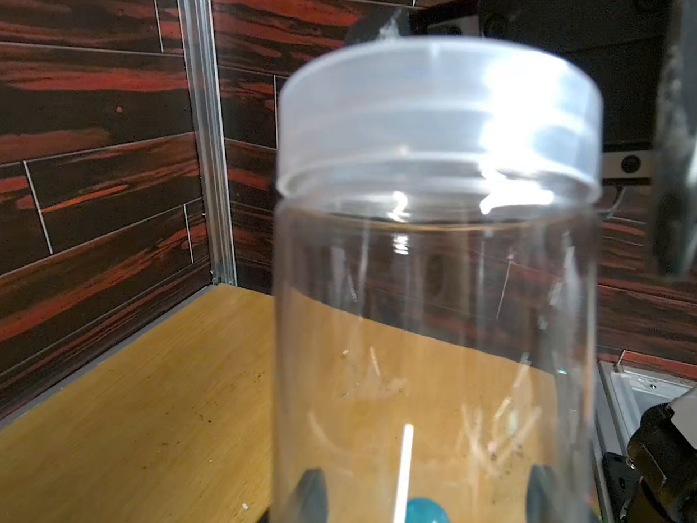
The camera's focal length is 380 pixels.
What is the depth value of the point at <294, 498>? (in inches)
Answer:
About 2.5 inches.
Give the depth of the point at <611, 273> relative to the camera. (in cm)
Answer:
About 54.5 centimeters.
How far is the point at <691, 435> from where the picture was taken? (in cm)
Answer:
About 28.8 centimeters.
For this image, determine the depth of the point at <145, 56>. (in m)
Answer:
About 0.628 meters.
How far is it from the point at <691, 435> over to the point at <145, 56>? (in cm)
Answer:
About 81.2 centimeters.
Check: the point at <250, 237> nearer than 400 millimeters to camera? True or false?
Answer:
False.
